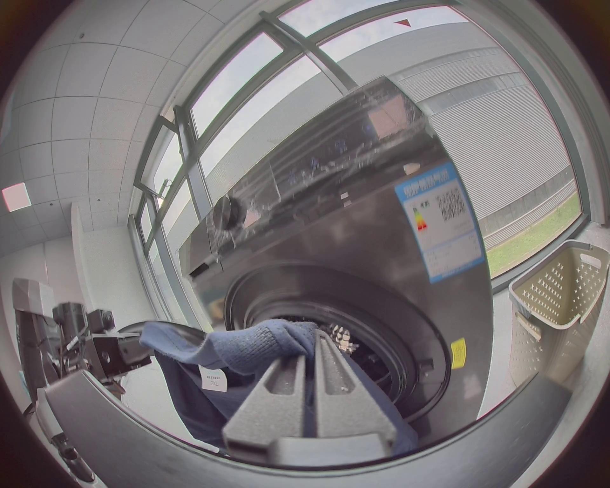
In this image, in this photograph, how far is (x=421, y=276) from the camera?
0.508ft

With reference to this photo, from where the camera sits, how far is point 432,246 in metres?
0.144

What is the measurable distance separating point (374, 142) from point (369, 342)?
0.248m

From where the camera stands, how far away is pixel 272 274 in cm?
25.2

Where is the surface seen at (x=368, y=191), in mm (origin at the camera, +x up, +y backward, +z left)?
(54, -162, -65)

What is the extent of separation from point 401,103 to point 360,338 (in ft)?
0.959

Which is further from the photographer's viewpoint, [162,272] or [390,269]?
[162,272]

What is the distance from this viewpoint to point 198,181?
139.6cm

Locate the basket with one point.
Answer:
[559,306]

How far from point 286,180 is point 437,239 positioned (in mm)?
185

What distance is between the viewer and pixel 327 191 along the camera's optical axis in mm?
179

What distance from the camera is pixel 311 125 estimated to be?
179mm

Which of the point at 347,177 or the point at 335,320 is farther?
the point at 335,320

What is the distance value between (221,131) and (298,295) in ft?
5.573

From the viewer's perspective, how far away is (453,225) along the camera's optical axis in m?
0.131

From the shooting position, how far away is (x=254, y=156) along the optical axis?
115.3 cm

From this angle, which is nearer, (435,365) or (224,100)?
(435,365)

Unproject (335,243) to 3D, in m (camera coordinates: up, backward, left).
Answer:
(0.000, -0.192, -0.035)
